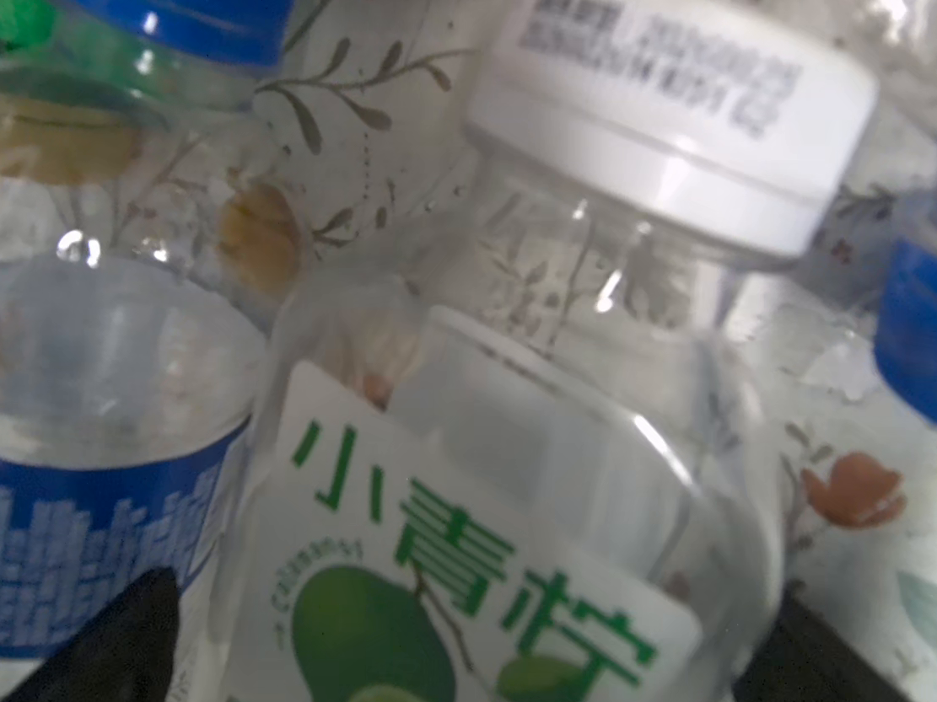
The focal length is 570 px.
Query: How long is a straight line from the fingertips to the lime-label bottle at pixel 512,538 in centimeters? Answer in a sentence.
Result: The distance from the fingertips to the lime-label bottle at pixel 512,538 is 4.2 centimetres.
